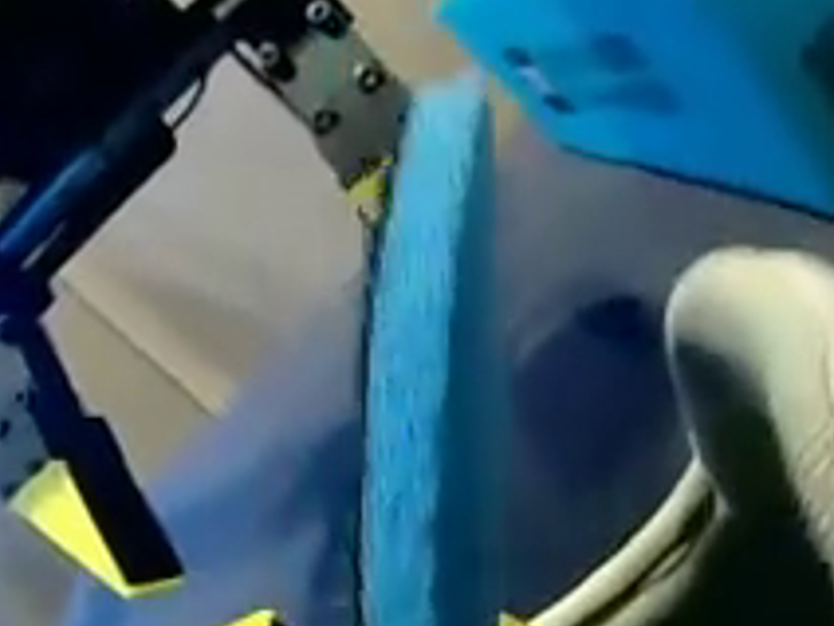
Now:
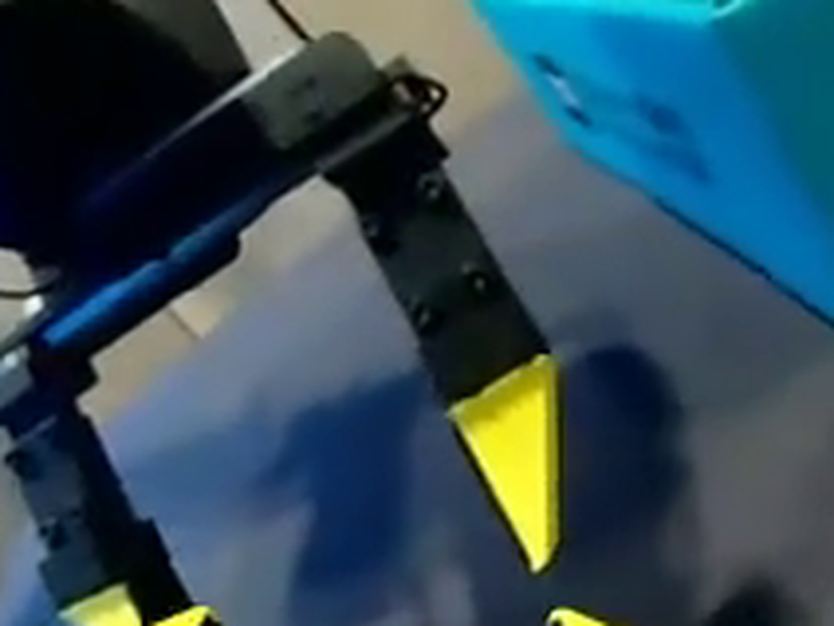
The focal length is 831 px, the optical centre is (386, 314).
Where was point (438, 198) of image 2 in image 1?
[326, 20]
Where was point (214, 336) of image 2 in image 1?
[230, 411]
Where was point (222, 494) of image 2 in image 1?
[248, 526]
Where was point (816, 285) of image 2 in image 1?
[791, 180]
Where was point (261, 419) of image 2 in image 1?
[279, 456]
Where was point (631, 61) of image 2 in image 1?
out of view
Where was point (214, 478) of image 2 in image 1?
[241, 515]
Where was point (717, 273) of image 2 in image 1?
[702, 208]
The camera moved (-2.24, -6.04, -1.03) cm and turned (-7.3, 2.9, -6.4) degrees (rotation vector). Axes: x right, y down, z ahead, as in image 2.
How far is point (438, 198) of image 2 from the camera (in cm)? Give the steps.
Same point in image 1: (326, 20)
Lens distortion: too large to triangulate
Estimated depth ≈ 15.9 cm
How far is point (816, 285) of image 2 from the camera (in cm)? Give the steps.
Same point in image 1: (791, 180)
Lens distortion: too large to triangulate
Estimated depth ≈ 29.0 cm
